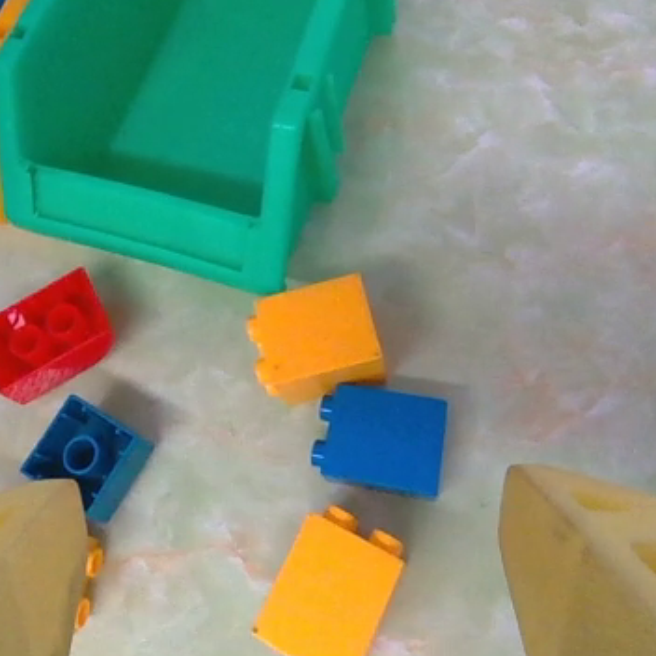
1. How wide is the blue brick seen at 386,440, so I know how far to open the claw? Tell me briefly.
3.9 cm
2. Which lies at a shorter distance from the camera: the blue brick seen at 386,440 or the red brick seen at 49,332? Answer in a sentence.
The closer one is the blue brick.
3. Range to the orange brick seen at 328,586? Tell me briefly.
21.1 cm or so.
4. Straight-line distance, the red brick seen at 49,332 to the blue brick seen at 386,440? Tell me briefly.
Straight line: 13.6 cm.
